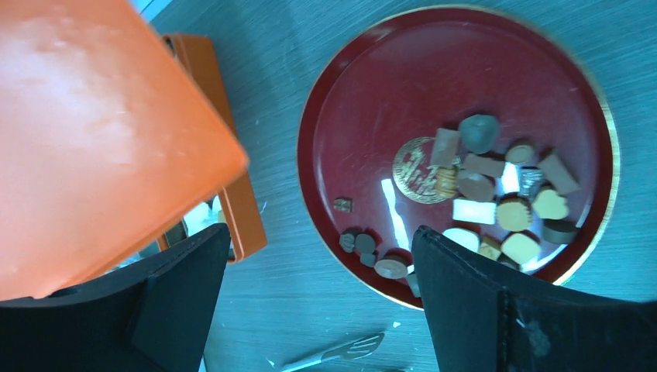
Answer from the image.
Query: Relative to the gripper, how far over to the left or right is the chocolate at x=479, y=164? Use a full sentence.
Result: To line the gripper up with the chocolate at x=479, y=164, it needs to move 143 mm to the right.
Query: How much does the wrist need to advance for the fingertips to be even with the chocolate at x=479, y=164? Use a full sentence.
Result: Projected onto the approach axis, the distance from the fingertips to the chocolate at x=479, y=164 comes to 127 mm.
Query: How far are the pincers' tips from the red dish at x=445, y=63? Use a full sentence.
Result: The red dish is located 241 mm from the end effector's fingertips.
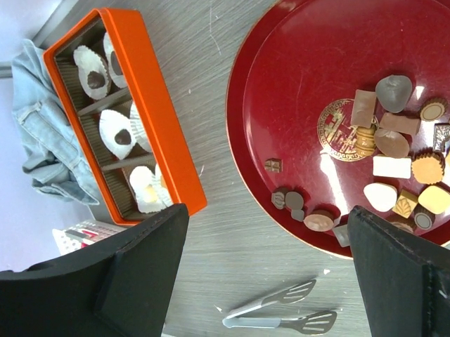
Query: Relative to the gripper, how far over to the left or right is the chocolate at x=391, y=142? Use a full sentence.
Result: To line the gripper up with the chocolate at x=391, y=142, it needs to move 122 mm to the right.
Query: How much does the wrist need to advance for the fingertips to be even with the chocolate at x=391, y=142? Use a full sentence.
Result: Projected onto the approach axis, the distance from the fingertips to the chocolate at x=391, y=142 comes to 131 mm.
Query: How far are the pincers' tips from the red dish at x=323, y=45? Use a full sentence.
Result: The red dish is located 233 mm from the end effector's fingertips.
